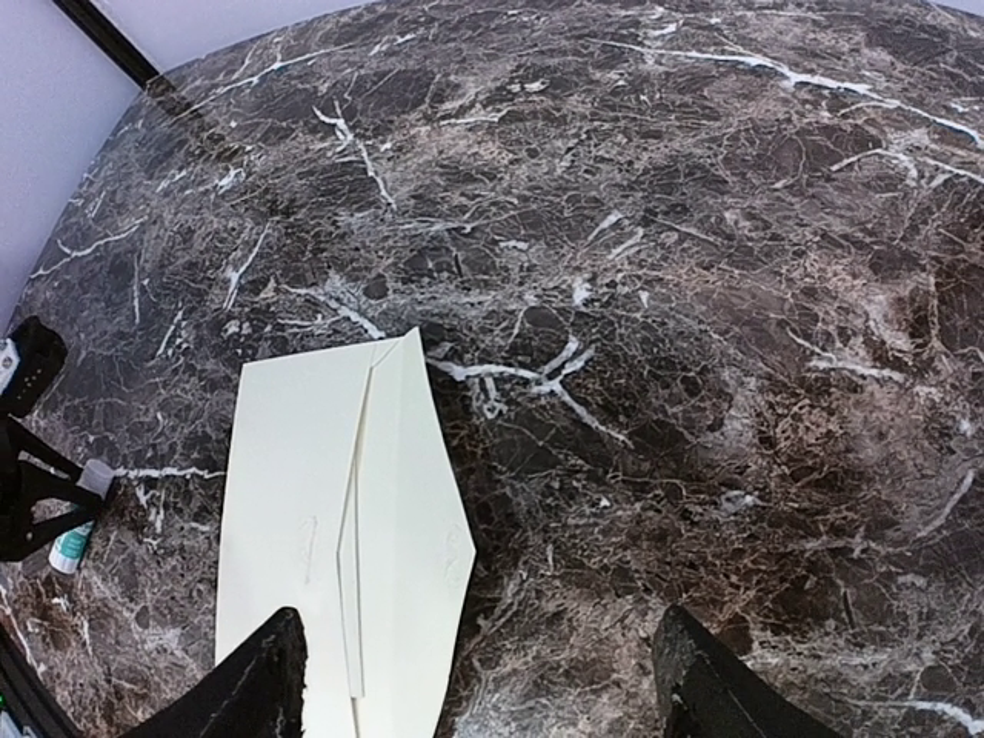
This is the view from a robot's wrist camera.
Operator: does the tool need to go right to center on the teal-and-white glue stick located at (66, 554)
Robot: No.
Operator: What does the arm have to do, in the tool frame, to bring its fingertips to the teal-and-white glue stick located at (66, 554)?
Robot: You'd move 0.299 meters left, 0.156 meters down and 0.137 meters forward.
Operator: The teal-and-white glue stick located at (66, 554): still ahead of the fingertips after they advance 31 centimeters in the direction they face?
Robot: No.
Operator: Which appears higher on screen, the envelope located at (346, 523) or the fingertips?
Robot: In the frame, the envelope located at (346, 523) appears higher than the fingertips.
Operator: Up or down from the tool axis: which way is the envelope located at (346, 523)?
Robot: For pointing at the envelope located at (346, 523), the required vertical shift in gripper coordinates is down.
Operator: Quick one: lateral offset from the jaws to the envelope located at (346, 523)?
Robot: Around 0.064 meters left.
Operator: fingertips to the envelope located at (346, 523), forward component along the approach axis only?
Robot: 0.123 meters in the pointing direction.
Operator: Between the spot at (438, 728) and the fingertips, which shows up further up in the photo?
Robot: The fingertips are further up in the photo.
